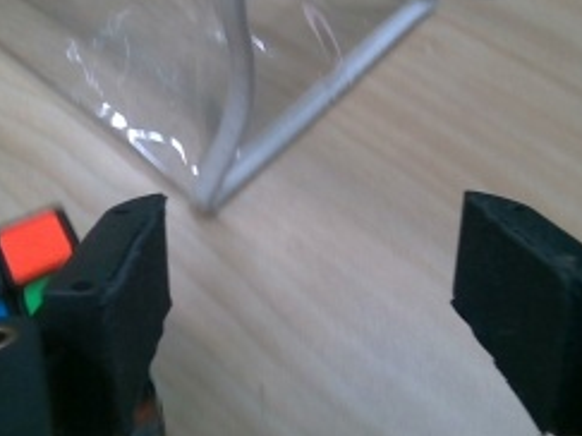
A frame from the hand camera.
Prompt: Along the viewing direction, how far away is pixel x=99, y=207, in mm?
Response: approximately 200 mm

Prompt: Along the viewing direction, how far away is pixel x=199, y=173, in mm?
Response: approximately 215 mm

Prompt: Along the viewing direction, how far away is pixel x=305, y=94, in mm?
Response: approximately 251 mm

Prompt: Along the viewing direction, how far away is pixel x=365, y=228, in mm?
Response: approximately 212 mm

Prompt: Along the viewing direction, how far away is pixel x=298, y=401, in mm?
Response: approximately 170 mm

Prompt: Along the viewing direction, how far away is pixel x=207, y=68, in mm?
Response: approximately 253 mm

